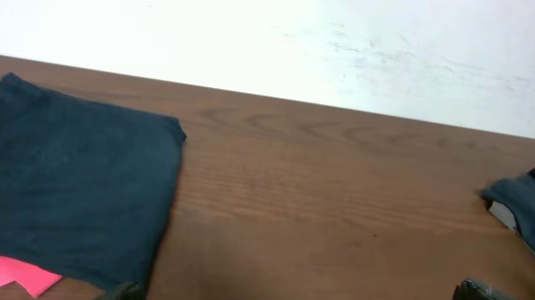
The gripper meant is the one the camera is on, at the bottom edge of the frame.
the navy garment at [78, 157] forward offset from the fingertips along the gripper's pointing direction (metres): 0.299
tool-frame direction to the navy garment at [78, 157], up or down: down
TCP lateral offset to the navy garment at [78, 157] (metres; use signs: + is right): -0.273
